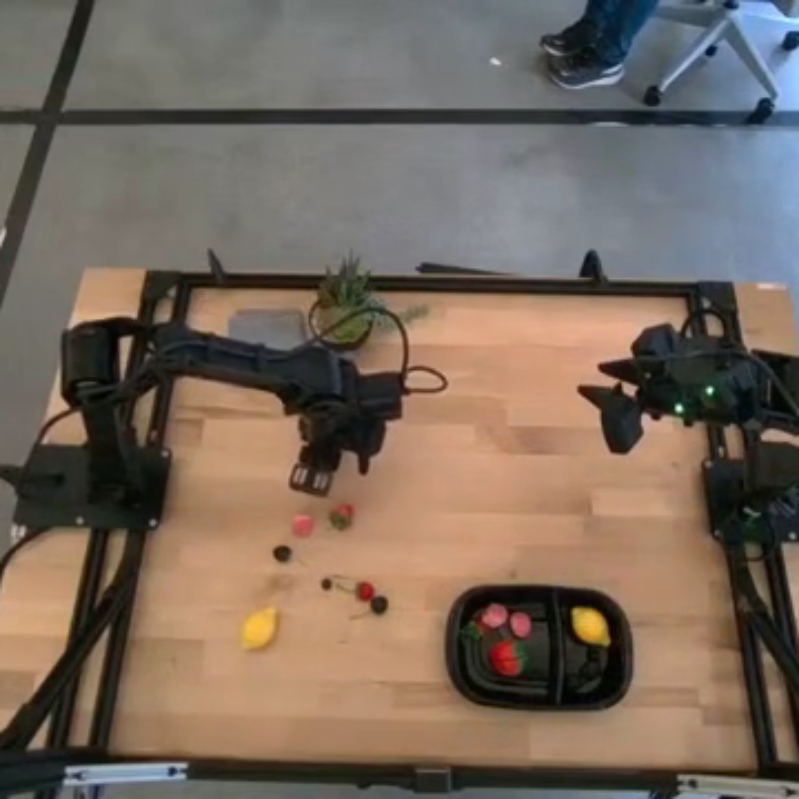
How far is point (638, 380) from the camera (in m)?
0.90
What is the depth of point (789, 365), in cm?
73.8
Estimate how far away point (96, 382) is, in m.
0.70
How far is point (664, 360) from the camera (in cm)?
79.0
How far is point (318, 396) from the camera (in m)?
0.82
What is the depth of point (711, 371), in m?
0.70
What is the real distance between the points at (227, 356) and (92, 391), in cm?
13.7
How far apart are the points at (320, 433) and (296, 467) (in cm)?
6.9
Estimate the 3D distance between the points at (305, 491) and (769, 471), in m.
0.61
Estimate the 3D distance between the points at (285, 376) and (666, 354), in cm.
43.0
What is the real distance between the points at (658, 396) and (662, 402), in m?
0.009
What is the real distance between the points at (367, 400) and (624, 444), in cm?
31.9
